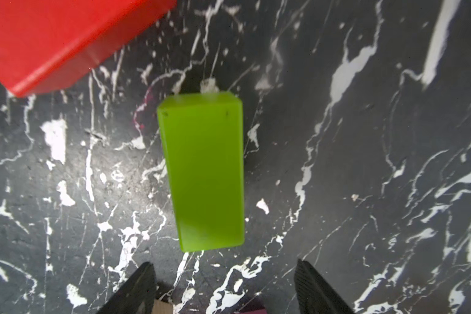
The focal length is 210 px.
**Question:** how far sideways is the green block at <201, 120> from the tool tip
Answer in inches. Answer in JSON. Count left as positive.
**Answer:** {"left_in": 0.6}

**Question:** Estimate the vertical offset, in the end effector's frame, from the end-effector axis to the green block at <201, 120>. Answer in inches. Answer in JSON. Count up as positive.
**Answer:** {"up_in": 2.6}

